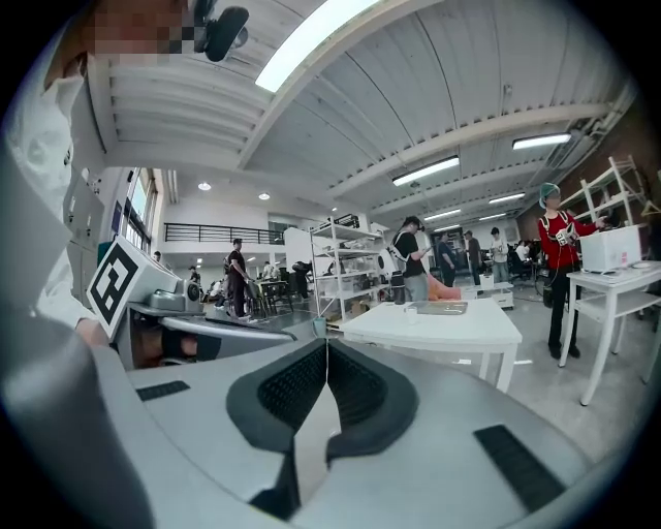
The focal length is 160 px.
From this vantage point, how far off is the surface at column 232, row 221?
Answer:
6.873 metres
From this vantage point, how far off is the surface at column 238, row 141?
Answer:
1.567 metres
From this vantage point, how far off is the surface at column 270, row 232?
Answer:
8.368 metres
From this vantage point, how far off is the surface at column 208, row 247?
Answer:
6.036 metres
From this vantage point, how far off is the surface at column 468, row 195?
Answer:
3.735 metres
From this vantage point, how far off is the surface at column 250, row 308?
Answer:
3.609 metres
